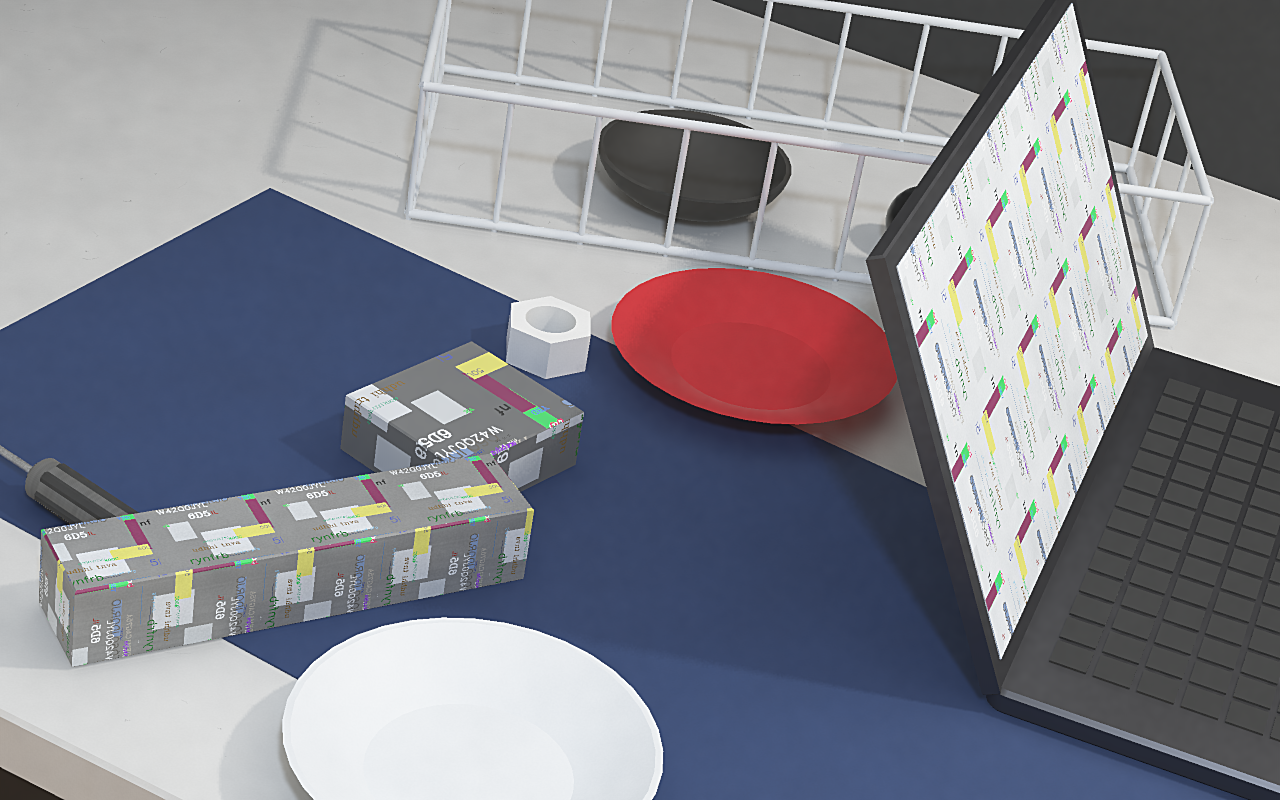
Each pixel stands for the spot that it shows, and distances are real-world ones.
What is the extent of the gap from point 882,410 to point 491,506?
10.25 inches

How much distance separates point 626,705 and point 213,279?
0.376 m

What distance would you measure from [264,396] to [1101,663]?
397 mm

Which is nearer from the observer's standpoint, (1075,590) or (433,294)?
(1075,590)

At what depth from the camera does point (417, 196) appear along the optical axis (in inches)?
54.48

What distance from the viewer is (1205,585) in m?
1.171

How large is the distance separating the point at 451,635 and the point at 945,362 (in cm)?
22.7

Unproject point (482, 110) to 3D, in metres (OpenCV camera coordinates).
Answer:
(-0.089, -0.164, 1.488)

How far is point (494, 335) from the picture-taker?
128.3cm

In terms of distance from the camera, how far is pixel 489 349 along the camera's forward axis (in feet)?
4.173

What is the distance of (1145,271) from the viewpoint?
56.79 inches

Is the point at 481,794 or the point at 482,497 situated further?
the point at 482,497

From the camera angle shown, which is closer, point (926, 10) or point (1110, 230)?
point (1110, 230)

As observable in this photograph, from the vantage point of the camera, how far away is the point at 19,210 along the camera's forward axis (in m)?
1.319

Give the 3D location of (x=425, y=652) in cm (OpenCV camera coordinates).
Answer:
(-8.5, 10.0, 104.4)

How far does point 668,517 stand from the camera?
1.175 metres

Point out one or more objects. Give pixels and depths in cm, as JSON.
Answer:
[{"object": "box", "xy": [280, 557], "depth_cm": 104.8}, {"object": "plate", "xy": [754, 346], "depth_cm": 130.3}]

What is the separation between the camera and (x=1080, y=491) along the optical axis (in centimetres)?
121.1
